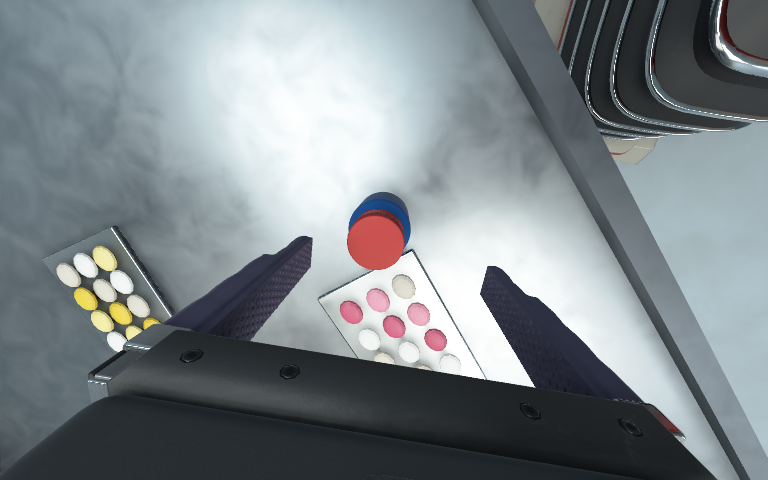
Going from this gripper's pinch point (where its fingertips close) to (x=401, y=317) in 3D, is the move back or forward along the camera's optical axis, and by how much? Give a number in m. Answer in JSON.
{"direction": "forward", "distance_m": 0.148}

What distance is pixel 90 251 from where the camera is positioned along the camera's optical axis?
35.3 cm

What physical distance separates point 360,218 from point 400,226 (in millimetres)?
33

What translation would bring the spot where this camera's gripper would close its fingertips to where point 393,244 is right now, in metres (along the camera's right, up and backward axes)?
(-0.002, 0.016, -0.015)

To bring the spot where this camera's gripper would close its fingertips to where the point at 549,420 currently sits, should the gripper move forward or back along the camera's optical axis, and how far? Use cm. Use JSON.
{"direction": "back", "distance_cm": 14.2}

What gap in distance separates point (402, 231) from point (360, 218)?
0.036 metres

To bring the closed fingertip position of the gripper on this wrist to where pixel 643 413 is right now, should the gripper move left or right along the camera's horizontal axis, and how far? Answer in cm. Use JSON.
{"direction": "right", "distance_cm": 5.7}

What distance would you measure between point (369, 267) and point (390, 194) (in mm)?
105

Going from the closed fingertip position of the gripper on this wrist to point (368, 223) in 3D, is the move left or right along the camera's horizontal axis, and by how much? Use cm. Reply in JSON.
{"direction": "left", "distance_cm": 2.2}

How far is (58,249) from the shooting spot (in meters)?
0.364

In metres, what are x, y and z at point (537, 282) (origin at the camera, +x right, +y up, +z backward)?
(0.189, -0.052, -0.341)

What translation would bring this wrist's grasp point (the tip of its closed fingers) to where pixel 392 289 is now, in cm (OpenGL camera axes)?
(0.1, -4.2, -13.7)

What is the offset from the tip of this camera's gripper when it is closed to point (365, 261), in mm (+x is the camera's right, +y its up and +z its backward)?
(-25, 2, -21)

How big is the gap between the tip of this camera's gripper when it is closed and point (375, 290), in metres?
0.140

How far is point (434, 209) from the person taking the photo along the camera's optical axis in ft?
1.061

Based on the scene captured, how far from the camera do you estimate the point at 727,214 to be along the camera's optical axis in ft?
3.661

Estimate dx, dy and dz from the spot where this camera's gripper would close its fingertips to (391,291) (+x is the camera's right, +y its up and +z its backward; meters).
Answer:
(-0.001, -0.045, -0.138)

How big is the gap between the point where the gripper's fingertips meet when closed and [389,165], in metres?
0.148

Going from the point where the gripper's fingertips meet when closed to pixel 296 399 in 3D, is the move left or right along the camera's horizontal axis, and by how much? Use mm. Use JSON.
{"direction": "left", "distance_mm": 29}

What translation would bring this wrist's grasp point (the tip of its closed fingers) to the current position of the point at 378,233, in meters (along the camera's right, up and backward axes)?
(-0.014, 0.025, -0.013)
